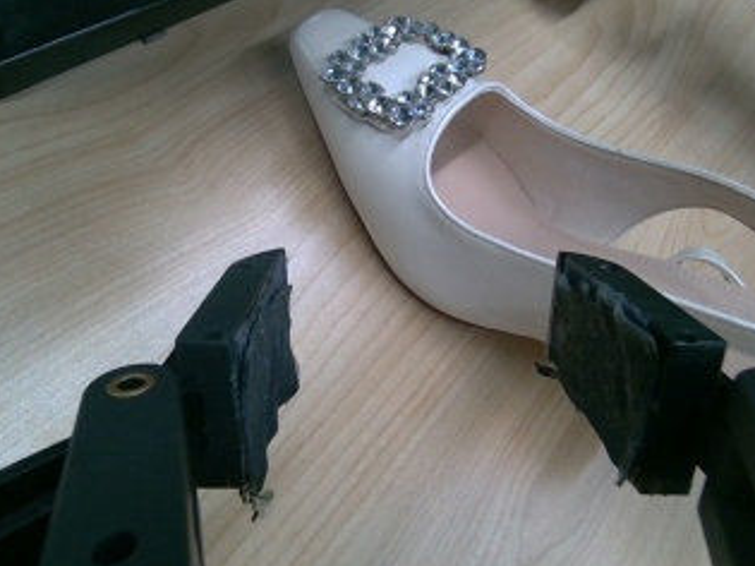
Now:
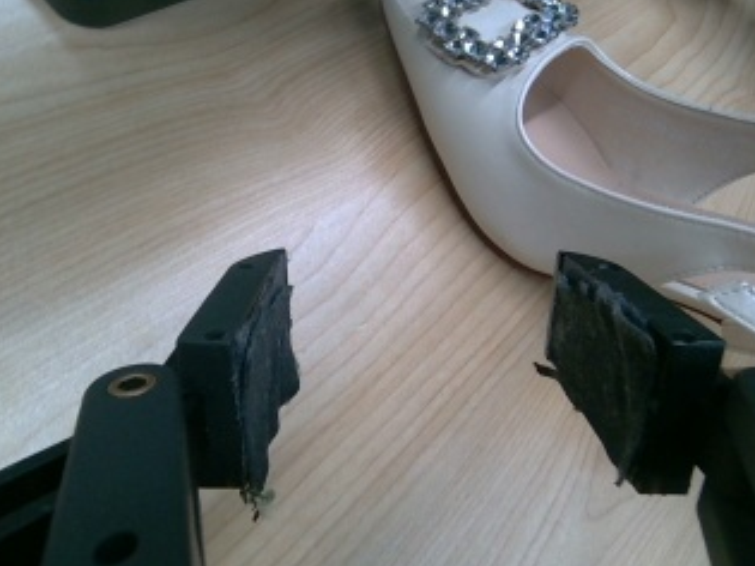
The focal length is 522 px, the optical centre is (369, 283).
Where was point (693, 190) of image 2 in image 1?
[611, 228]
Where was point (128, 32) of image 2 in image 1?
[22, 103]
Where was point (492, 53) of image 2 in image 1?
[397, 109]
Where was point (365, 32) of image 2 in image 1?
[280, 79]
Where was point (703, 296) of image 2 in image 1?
hidden
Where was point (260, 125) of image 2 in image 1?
[168, 191]
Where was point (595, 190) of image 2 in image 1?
[503, 247]
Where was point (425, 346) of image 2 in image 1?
[347, 408]
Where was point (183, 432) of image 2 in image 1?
on the gripper
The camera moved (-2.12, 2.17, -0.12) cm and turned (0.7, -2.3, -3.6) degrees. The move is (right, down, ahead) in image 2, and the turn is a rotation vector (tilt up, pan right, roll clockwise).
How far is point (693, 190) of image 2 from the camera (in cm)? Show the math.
Match in image 1: (611, 228)
Lens distortion: small
Corrected for the turn = (611, 228) rotated by (-0.7, 2.3, 3.6) degrees = (640, 250)
Shift in y = 250 - 190 = 60 px
Pixels from centre = 250 - 283 = -33 px
Depth = (focal length * move down - pixels from centre * move ahead) / shift = (522 * 2.17 - (-33) * (-0.12)) / 60 = (1132.74 - 3.96) / 60 = 1128.78 / 60 = 18.8 cm
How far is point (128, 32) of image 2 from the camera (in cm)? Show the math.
Match in image 1: (22, 103)
Lens distortion: small
Corrected for the turn = (22, 103) rotated by (-0.7, 2.3, 3.6) degrees = (64, 94)
Shift in x = 64 - 128 = -64 px
Pixels from centre = 64 - 369 = -305 px
Depth = (focal length * move right - pixels from centre * move ahead) / shift = (522 * (-2.12) - (-305) * (-0.12)) / (-64) = (-1106.64 - 36.6) / (-64) = -1143.24 / (-64) = 17.9 cm
